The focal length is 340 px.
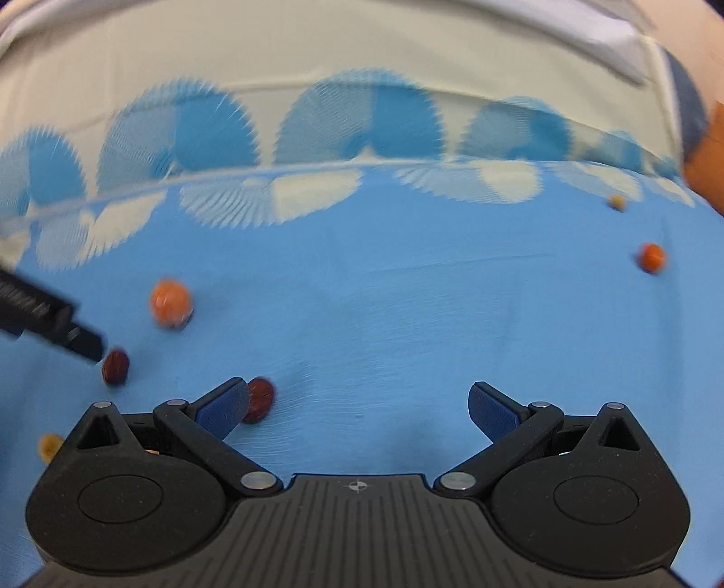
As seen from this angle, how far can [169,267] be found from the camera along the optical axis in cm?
31.4

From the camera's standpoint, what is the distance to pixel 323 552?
0.040m

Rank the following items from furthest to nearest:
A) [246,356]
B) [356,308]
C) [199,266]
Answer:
[199,266]
[356,308]
[246,356]

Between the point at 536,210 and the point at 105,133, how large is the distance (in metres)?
0.642

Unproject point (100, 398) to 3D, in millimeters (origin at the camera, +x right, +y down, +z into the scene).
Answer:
(-202, 74, 198)

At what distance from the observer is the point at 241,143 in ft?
1.432

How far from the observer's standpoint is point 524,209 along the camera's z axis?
1.290ft

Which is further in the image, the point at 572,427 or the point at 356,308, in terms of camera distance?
the point at 356,308

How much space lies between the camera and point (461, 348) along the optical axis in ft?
0.774

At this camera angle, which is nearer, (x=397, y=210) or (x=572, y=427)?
(x=572, y=427)

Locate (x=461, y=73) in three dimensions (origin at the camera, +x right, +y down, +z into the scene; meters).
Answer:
(0.163, -0.370, 0.436)

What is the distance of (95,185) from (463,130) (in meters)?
0.613

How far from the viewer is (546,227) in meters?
0.363

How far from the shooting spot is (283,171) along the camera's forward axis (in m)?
0.468

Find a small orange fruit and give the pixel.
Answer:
(652,258)

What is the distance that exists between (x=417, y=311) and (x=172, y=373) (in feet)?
0.639

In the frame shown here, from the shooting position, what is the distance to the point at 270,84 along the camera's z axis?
1.314 feet

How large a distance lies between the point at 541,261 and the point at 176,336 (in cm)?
35.3
